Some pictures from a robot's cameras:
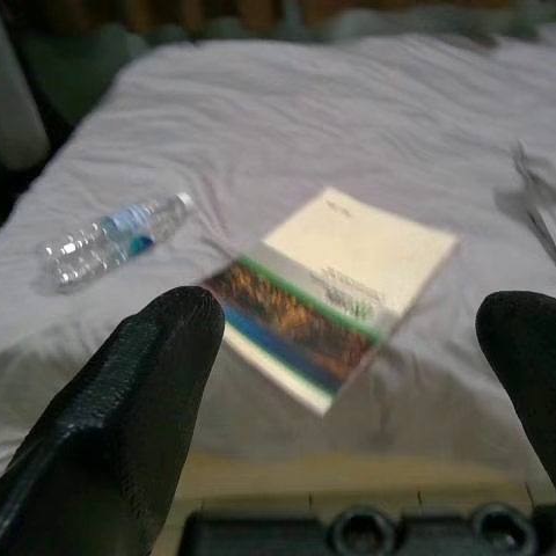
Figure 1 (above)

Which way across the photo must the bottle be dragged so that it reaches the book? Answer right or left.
right
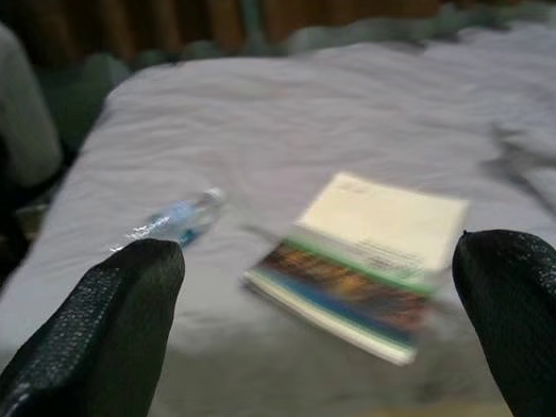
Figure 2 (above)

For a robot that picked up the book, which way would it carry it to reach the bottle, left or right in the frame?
left
